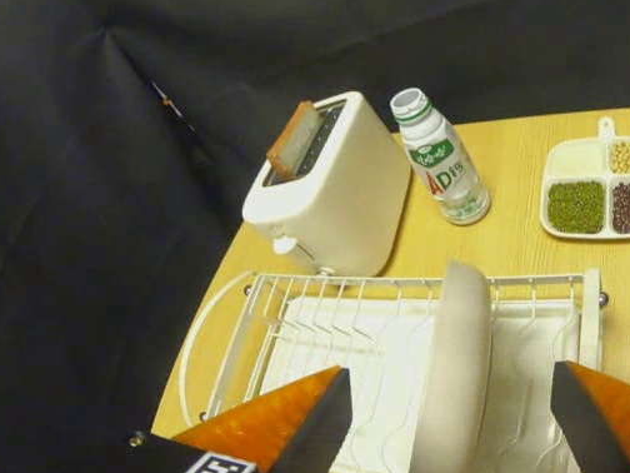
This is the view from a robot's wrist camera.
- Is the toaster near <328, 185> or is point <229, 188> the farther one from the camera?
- point <229, 188>
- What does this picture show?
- A robot gripper's view of a wooden table holding a white toaster with bread in it, a bottle, a divided tray of beans and a white wire rack with a pale plate-like item standing in it, against a dark cloth.
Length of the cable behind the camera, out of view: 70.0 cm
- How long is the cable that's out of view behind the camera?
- The cable is 70.0 cm long.
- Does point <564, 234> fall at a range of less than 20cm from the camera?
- no
